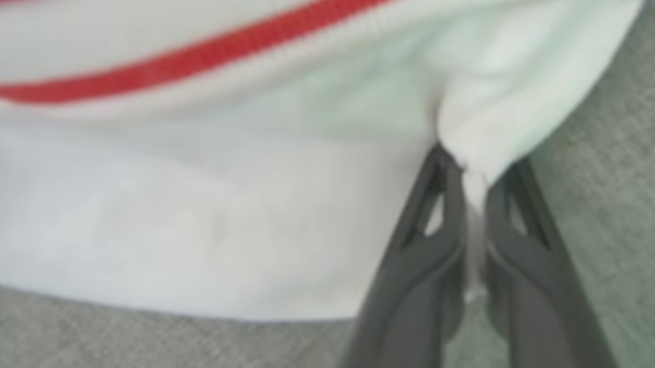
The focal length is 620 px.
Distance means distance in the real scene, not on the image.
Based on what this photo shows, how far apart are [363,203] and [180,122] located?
30 mm

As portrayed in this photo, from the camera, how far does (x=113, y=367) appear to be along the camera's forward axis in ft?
0.39

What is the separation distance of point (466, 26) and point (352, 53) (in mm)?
16

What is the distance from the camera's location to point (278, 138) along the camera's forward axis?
0.10 meters

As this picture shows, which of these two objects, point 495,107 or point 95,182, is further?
point 95,182

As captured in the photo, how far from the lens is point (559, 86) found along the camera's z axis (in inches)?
3.12

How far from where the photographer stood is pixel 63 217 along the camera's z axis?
0.11 m

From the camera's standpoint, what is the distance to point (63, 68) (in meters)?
0.10

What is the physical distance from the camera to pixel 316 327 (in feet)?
0.35

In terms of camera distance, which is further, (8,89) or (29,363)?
(29,363)

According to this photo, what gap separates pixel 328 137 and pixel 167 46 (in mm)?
26

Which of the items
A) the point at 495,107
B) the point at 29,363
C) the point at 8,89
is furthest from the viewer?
the point at 29,363

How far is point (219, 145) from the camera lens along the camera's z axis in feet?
0.33

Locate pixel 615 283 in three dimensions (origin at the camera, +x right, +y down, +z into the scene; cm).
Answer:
(4.2, 1.5, 8.6)

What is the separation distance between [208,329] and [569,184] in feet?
0.21

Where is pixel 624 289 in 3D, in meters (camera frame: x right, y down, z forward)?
(0.044, 0.016, 0.086)

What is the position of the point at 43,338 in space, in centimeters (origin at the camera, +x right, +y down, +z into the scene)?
(-4.8, 2.7, 12.2)

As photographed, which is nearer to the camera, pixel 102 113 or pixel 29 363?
pixel 102 113

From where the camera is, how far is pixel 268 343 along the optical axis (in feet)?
0.36

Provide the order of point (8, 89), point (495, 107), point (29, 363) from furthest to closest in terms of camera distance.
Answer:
point (29, 363) > point (8, 89) > point (495, 107)

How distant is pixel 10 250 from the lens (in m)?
0.12
